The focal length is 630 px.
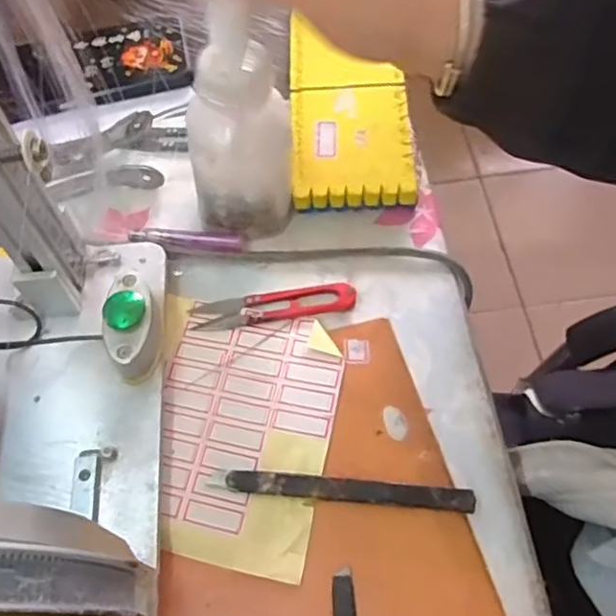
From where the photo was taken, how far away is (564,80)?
299mm

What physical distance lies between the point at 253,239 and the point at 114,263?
0.301ft

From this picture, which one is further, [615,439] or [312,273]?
[312,273]

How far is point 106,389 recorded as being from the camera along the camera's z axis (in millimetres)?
349

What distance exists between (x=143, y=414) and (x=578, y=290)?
121.5 cm

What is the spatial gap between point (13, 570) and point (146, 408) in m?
0.197

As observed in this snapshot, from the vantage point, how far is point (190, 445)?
13.71 inches

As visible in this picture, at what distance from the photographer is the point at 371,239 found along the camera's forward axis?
0.416 m

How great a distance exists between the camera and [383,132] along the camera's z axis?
432mm

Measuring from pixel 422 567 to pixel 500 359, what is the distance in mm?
802

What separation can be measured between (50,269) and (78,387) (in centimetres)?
6.9

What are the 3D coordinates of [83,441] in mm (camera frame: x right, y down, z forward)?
(-123, 73, 333)

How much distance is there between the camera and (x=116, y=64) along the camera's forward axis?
1.598 feet

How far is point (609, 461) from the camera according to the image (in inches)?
13.17

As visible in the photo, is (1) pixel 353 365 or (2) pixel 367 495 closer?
(2) pixel 367 495

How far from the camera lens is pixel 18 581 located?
0.481 feet

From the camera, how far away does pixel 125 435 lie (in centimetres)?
33.4

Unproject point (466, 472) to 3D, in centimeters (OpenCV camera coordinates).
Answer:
(8.3, 8.8, 34.2)

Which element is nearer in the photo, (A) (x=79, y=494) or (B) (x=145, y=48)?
(A) (x=79, y=494)

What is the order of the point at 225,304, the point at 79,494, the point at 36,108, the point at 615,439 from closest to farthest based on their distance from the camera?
the point at 79,494
the point at 615,439
the point at 225,304
the point at 36,108

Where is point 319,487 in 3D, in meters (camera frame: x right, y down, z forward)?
(0.005, 0.095, 0.333)

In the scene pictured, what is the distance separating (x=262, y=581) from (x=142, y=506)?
72mm

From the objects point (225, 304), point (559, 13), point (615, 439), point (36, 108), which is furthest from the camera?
point (36, 108)
